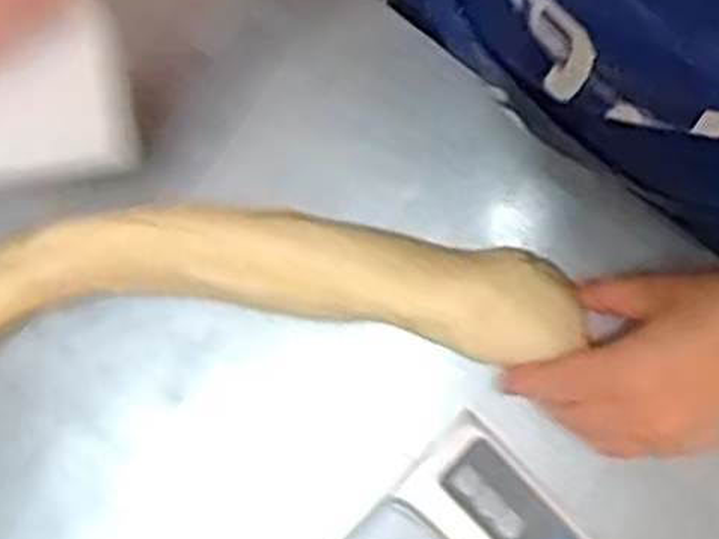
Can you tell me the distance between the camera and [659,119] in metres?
0.389

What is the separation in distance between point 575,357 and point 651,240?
114 mm

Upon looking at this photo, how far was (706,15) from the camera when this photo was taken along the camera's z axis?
260 millimetres

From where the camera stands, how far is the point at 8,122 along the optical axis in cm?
49.0

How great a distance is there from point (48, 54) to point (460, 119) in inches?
9.28

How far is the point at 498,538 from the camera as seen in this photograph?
1.730 feet

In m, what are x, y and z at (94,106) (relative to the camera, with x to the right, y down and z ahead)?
(-0.123, -0.079, 0.501)

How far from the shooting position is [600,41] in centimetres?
36.1

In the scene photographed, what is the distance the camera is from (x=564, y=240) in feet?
1.900

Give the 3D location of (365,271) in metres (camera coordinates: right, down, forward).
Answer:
(0.005, 0.000, 0.506)

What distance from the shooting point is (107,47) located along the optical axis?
487mm

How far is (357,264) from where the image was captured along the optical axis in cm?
50.7

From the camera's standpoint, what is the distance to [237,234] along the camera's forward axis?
1.647ft

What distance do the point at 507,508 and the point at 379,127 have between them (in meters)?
0.225

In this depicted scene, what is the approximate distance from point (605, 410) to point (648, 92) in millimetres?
171

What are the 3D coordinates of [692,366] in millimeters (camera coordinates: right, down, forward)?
(148, 42, 452)
